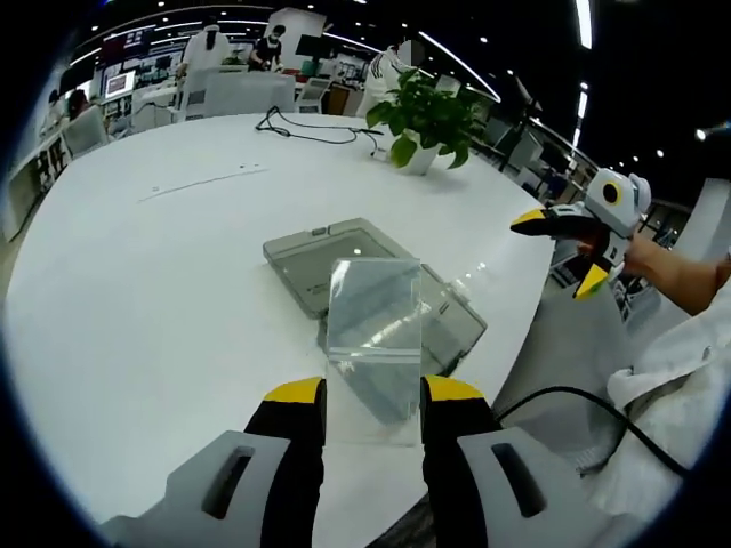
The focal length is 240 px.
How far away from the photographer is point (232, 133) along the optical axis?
0.562 meters

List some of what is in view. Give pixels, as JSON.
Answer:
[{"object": "clear divider", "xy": [376, 331]}, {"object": "box", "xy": [344, 252]}]

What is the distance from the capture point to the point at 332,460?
15.5 cm

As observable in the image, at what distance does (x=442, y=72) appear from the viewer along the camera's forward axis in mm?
3867

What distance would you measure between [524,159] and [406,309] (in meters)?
5.986

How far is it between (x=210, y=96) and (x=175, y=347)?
3.260 ft

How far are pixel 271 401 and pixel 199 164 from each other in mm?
540

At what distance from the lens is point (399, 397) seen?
100 mm

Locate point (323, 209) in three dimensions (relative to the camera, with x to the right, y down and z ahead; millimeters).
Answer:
(-80, -109, 397)

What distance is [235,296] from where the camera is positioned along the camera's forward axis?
0.234 m

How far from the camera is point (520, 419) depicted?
0.644 ft

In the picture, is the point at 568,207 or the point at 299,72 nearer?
the point at 568,207

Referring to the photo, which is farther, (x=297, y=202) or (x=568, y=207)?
(x=297, y=202)

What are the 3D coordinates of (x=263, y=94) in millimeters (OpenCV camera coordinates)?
(-479, -799, 775)

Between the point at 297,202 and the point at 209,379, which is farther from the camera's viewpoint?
the point at 297,202

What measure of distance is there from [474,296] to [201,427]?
40.0 cm

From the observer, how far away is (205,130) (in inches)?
21.22

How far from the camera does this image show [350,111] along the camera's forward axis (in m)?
3.638
